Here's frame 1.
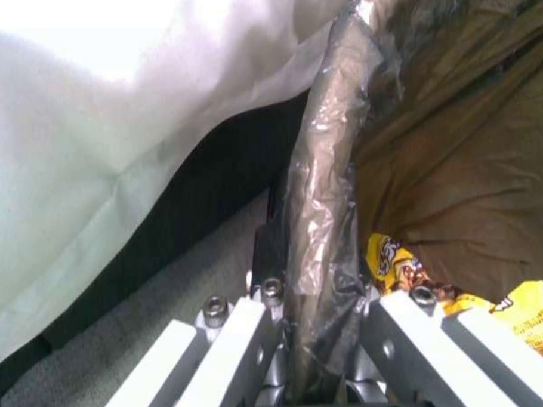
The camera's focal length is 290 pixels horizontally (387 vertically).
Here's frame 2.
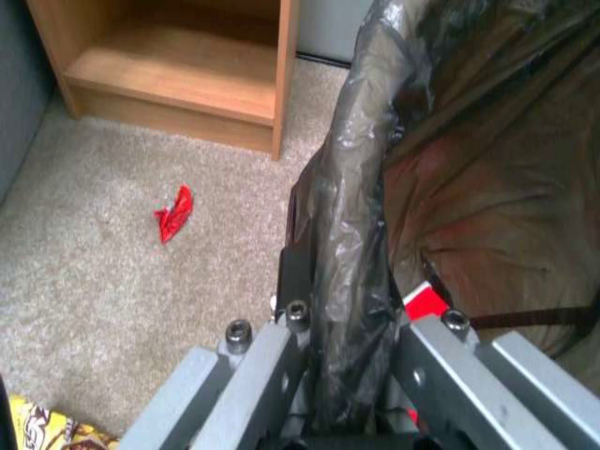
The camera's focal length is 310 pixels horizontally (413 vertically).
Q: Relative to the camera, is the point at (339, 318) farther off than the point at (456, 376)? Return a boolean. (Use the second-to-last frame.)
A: True
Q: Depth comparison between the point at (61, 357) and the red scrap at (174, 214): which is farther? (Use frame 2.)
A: The red scrap at (174, 214).
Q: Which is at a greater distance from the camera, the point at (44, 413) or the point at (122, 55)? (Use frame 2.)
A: The point at (122, 55).
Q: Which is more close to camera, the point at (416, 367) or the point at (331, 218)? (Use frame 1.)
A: The point at (416, 367).
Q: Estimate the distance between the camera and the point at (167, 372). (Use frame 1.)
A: Roughly 7.3 cm.
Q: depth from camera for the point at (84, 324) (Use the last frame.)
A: Roughly 40.3 cm.
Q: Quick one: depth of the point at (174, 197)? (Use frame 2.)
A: Roughly 52.0 cm.
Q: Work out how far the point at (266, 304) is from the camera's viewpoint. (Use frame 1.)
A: Roughly 10.0 cm.
